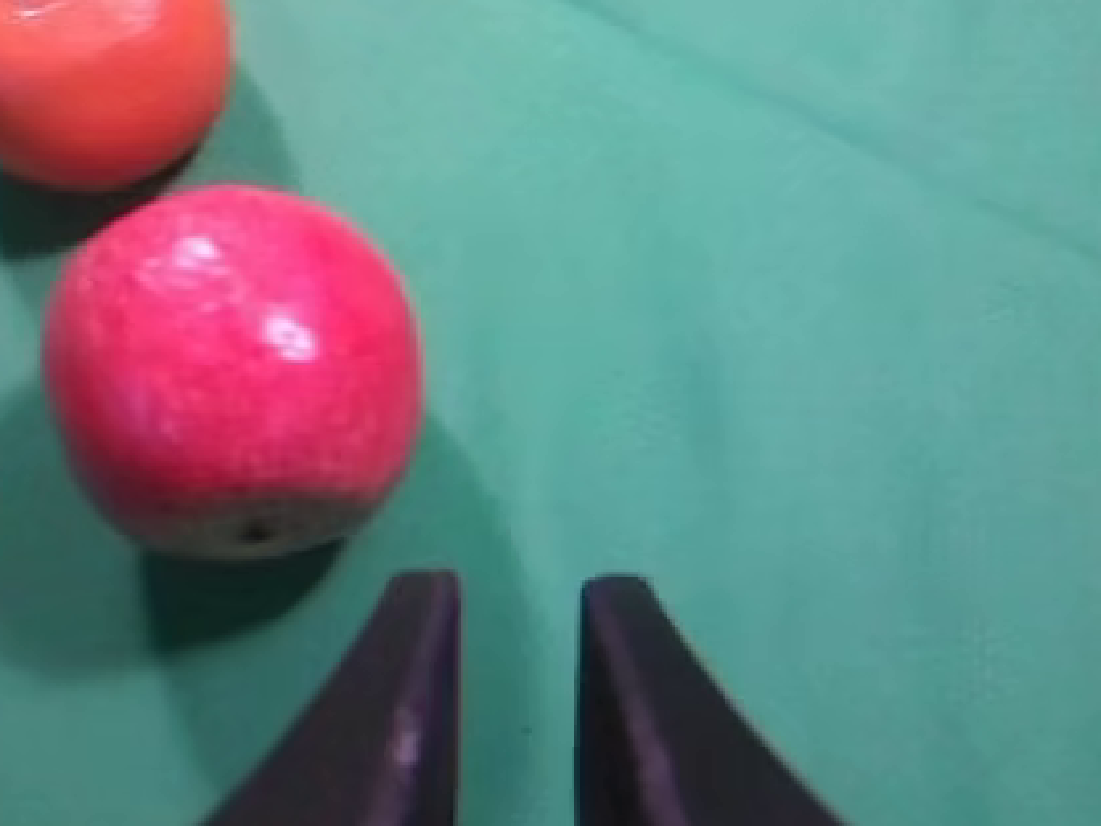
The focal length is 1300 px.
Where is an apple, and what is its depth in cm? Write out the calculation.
Pixel: (231, 369)
Endpoints: (43, 373), (422, 373)
Size in pixels = 422 - 43 = 379 px
Actual size ≈ 7.5 cm
Distance from the camera = focal length · actual size / size in pixels = 1300 · 7.5 / 379 = 25.7 cm
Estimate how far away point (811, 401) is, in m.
0.314
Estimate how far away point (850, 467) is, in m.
0.308
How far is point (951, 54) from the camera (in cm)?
34.8
